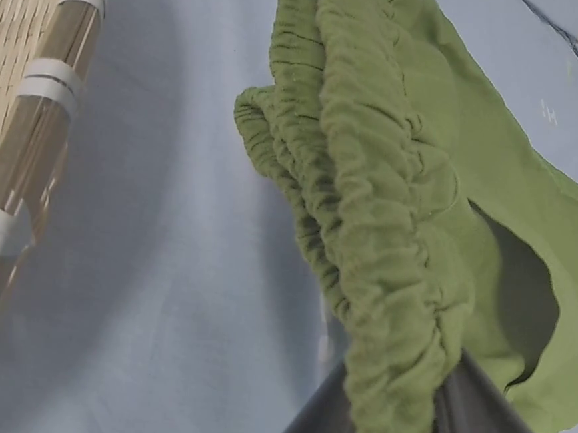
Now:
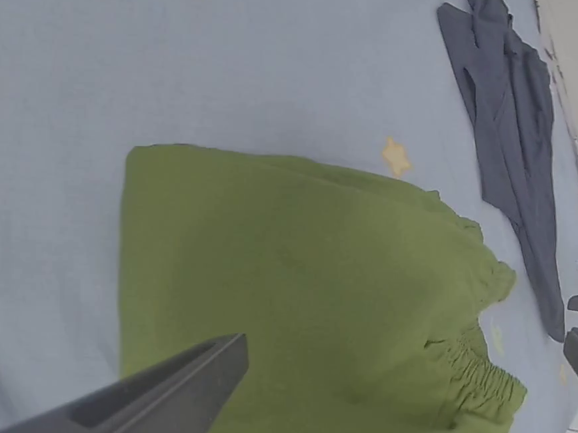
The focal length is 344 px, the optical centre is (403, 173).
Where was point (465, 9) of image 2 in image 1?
out of view
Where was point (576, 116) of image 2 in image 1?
out of view
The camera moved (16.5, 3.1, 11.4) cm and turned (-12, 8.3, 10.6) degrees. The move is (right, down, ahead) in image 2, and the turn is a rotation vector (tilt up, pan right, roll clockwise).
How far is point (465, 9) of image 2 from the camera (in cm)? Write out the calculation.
Match in image 1: out of view, so can't triangulate
Depth: about 52.9 cm
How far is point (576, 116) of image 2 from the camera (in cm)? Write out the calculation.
Match in image 1: out of view, so can't triangulate
Depth: about 85.0 cm
